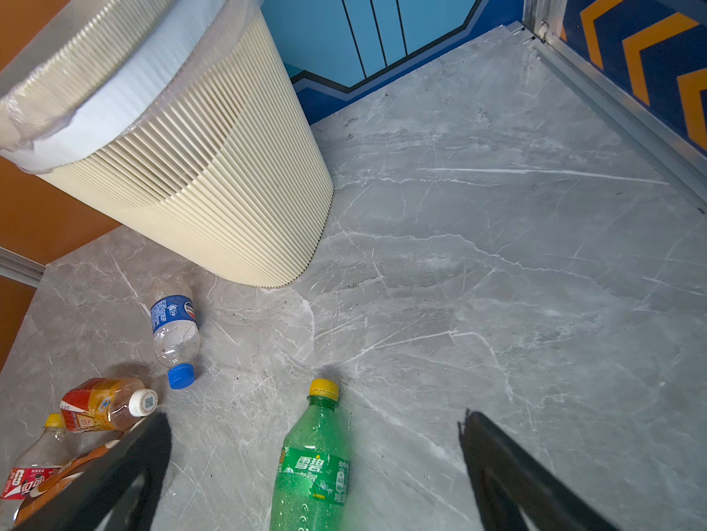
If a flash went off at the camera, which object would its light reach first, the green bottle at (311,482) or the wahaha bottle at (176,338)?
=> the green bottle
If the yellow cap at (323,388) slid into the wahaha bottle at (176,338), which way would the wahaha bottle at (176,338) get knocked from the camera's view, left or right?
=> left
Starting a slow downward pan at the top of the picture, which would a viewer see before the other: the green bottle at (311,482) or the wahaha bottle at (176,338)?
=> the wahaha bottle
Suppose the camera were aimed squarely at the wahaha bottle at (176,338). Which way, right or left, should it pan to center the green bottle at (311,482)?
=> right
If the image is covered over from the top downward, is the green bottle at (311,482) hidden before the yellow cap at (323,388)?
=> no
